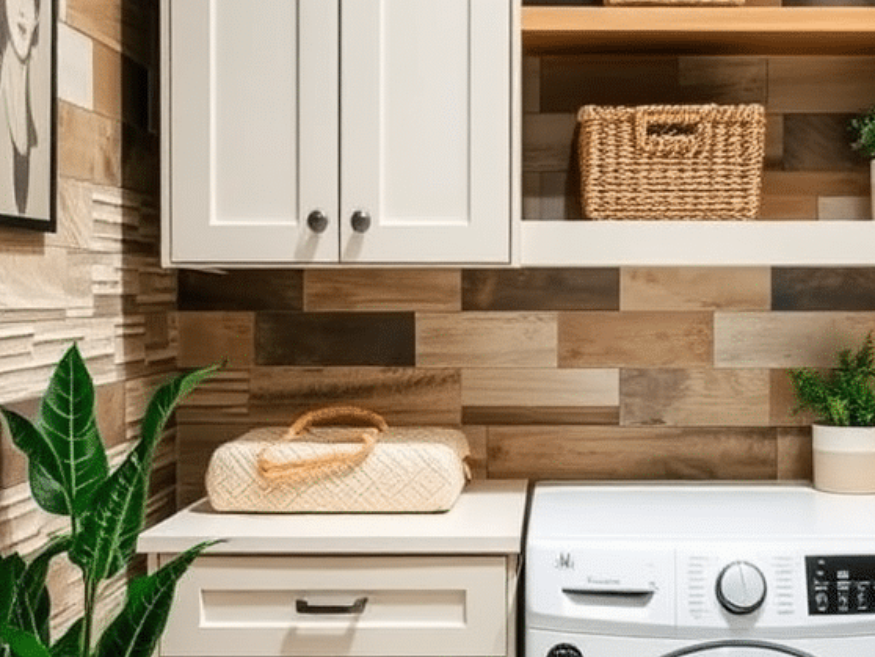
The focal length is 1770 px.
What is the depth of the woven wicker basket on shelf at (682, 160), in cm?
309.0
